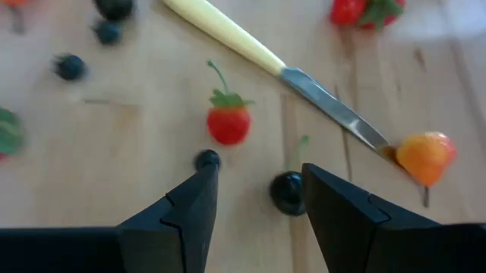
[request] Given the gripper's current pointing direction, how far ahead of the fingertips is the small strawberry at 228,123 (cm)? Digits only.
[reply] 3.7
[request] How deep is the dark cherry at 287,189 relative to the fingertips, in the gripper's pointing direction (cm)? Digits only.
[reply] 1.8
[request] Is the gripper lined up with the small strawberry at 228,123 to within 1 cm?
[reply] No.
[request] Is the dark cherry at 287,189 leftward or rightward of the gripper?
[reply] right
